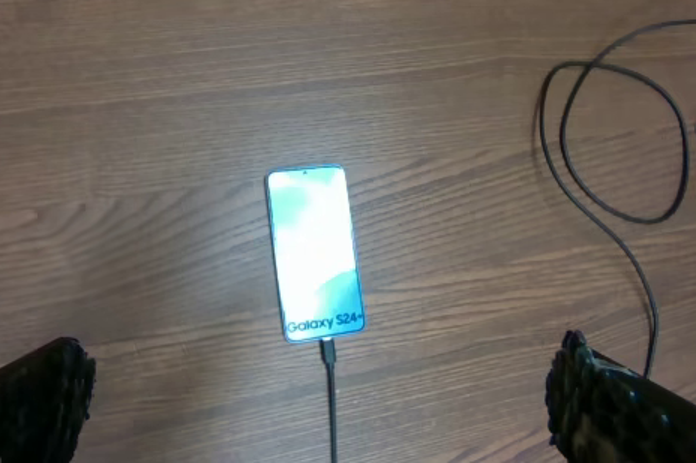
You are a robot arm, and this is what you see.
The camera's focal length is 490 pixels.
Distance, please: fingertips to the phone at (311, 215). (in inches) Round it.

14

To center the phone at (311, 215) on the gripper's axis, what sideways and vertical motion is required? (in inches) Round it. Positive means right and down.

-1, 6

